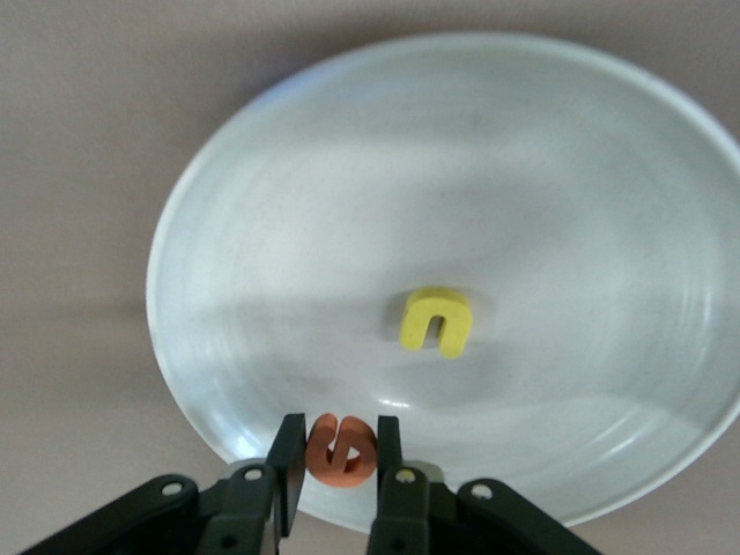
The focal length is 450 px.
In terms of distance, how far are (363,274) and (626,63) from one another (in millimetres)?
99

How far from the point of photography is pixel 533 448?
0.187 m

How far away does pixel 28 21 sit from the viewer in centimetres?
13.0

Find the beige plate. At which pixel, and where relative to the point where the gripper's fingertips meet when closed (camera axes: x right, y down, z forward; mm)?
(463, 162), offset (38, -95, -31)

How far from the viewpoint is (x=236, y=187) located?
0.437 feet

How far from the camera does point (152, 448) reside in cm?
22.4

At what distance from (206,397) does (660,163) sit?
0.556 ft

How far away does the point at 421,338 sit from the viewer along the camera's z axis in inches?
6.20

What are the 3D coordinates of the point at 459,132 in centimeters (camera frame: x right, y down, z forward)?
(2.5, -4.2, 12.8)

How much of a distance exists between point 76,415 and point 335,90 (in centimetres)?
20.6

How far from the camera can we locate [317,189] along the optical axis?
0.141m

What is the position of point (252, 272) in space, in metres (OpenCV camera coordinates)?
(-0.042, -0.002, 0.156)

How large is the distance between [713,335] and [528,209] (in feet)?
0.239

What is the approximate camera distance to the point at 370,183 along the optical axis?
139 mm

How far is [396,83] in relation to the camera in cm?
11.6

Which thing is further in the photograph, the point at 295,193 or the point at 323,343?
the point at 323,343

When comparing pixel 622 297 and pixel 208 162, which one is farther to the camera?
pixel 622 297

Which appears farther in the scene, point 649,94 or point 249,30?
point 249,30
